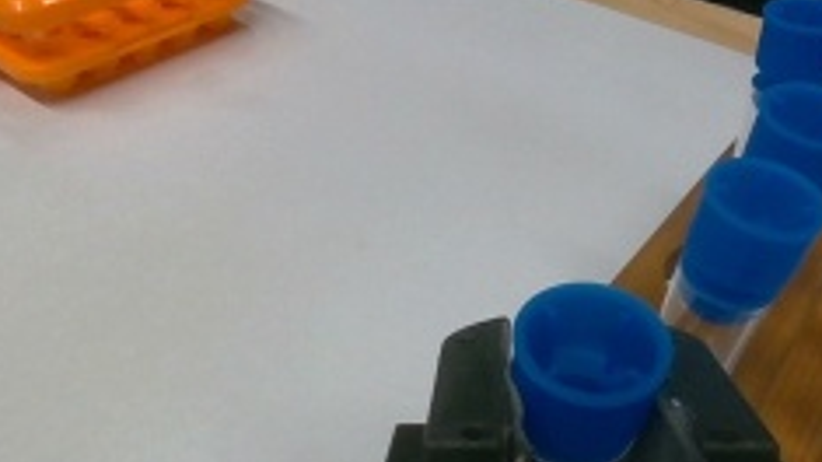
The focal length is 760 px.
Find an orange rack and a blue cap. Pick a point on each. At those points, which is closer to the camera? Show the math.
Orange rack: at (57, 5), depth ≈ 31.5 cm
Blue cap: at (592, 341), depth ≈ 9.3 cm
Compare the depths: 9.3 < 31.5
Closer: blue cap
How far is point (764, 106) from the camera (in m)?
0.113
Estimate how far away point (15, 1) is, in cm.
30.7
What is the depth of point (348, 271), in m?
0.273
